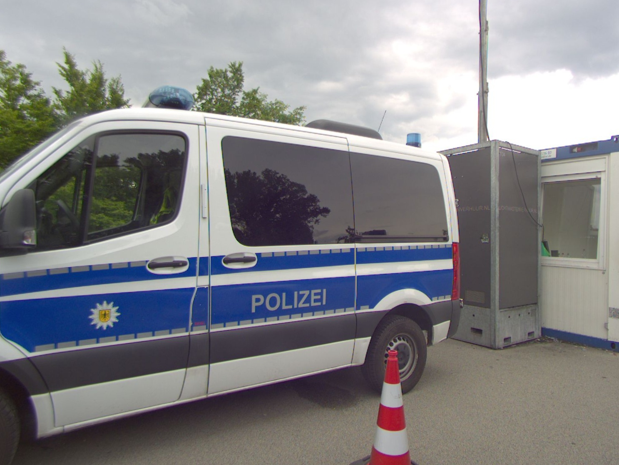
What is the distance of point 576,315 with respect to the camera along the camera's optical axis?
227 inches

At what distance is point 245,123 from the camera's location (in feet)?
10.2

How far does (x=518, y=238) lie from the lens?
19.3ft

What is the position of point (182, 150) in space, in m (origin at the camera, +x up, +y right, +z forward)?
(0.54, -0.86, 2.82)

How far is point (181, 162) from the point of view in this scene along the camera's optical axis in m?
2.74

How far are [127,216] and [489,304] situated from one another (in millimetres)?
4594

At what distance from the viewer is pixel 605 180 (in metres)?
5.48

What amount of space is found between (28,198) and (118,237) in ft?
2.64

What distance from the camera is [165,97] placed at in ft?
9.39

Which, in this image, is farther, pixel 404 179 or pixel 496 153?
pixel 496 153

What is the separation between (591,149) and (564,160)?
36 centimetres

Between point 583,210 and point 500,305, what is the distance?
6.37m

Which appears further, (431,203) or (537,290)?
(537,290)

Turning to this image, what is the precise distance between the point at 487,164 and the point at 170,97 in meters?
4.22

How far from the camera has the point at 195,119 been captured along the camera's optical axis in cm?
288

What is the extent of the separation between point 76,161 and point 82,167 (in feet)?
0.53

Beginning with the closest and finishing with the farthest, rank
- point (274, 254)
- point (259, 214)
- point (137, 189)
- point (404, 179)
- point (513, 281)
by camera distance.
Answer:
1. point (274, 254)
2. point (404, 179)
3. point (137, 189)
4. point (259, 214)
5. point (513, 281)

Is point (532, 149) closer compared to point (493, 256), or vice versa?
point (493, 256)

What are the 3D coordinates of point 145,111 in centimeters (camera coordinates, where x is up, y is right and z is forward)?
(76, -108, 272)

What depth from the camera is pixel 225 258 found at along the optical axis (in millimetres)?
2889

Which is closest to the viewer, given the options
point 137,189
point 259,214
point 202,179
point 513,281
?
point 202,179

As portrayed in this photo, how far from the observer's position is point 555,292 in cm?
602

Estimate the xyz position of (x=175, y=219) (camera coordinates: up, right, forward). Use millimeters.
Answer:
(82, -892, 2767)
